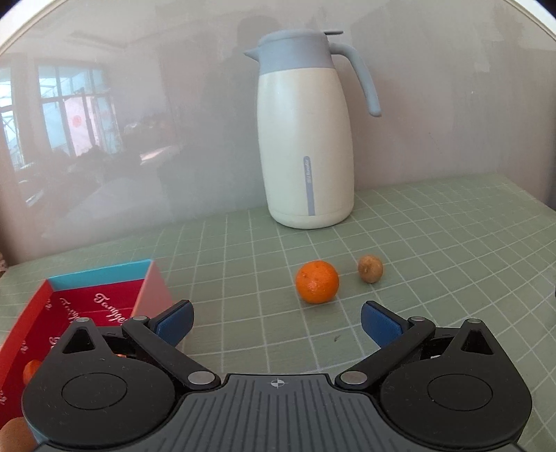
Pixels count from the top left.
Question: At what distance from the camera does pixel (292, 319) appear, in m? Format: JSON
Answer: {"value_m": 0.217}

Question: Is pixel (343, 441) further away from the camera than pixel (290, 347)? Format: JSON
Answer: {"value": false}

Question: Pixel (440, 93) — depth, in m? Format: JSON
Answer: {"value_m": 0.370}

